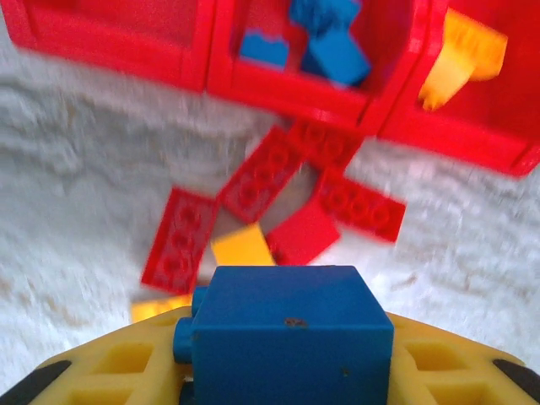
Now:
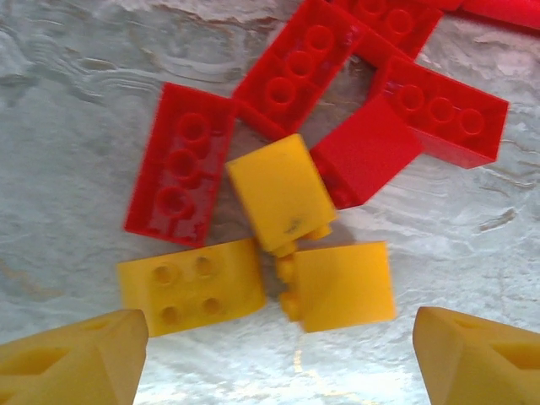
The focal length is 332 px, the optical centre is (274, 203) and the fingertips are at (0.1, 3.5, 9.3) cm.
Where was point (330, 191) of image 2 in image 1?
[278, 262]
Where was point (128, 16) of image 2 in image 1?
[150, 130]
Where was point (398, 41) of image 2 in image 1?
[332, 159]
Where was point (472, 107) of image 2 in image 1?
[381, 206]
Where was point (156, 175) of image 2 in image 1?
[163, 246]
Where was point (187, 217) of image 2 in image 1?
[181, 274]
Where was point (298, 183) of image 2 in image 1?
[256, 258]
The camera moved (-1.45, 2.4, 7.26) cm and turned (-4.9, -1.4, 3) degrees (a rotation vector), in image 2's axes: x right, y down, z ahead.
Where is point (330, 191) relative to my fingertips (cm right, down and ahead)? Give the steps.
In image 1: (278, 262)
Lens distortion: small
Corrected for the turn = (278, 262) rotated by (4.9, 1.4, -3) degrees = (288, 233)
Shift in x = 288 - 330 = -42 px
Pixels from centre = 288 - 274 = 14 px
Depth = (focal length * move right - pixels from centre * move ahead) / shift = (332 * (-1.45) - 14 * 7.26) / (-42) = (-481.4 - 101.64) / (-42) = -583.04 / (-42) = 13.9 cm
Right of the camera = (x - centre x) * depth / focal length = (330 - 274) * 13.9 / 332 = 2.3 cm
Down from the camera = (y - centre y) * depth / focal length = (191 - 203) * 13.9 / 332 = -0.5 cm
From the fingertips = (right, down, depth) - fingertips = (2.3, -0.5, 13.9) - (0.1, 3.5, 9.3) = (2.2, -4.0, 4.6) cm
Would closing now pinch that exact spot? no
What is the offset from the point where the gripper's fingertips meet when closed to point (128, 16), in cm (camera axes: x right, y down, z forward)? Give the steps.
In image 1: (150, 130)
Lens distortion: small
Corrected for the turn = (150, 130) rotated by (4.9, 1.4, -3) degrees = (152, 107)
Shift in y = 107 - 16 = 91 px
Pixels from centre = 107 - 203 = -96 px
Depth = (focal length * move down - pixels from centre * move ahead) / shift = (332 * 2.4 - (-96) * 7.26) / 91 = (796.8 - (-696.96)) / 91 = 1493.76 / 91 = 16.4 cm
Right of the camera ~ -7.3 cm
Down from the camera ~ -9.4 cm
From the fingertips = (right, down, depth) - fingertips = (-7.3, -9.4, 16.4) - (0.1, 3.5, 9.3) = (-7.4, -12.9, 7.1) cm
Would closing now pinch that exact spot? no
